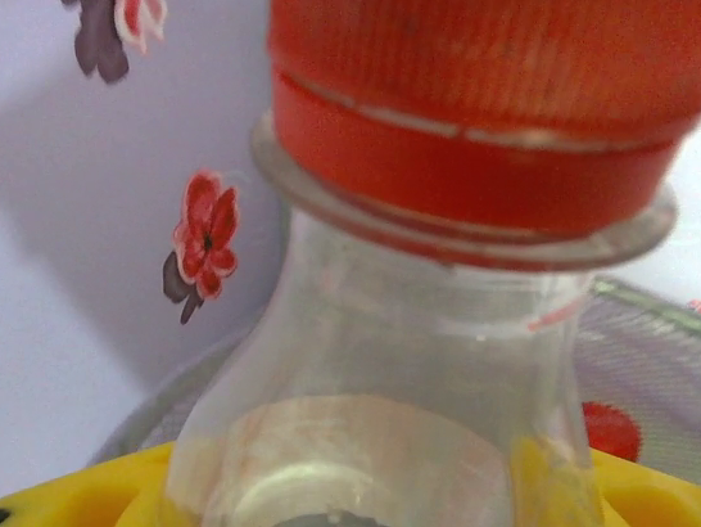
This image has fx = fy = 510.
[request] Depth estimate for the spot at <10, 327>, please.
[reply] about 23.2 cm
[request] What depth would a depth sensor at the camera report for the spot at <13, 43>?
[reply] about 18.5 cm
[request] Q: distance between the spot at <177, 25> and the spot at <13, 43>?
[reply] about 8.8 cm
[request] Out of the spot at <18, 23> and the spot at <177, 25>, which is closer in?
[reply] the spot at <18, 23>
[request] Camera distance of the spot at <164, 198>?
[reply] about 30.1 cm
